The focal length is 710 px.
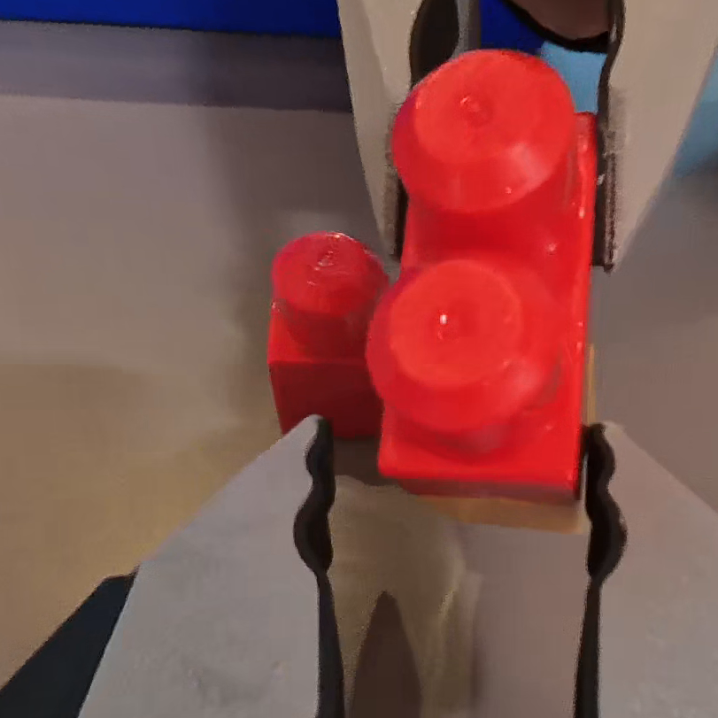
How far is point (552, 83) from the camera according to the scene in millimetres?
105

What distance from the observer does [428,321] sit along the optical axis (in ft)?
0.304

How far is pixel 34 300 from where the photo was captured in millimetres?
250

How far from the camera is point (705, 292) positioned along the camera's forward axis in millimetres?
254
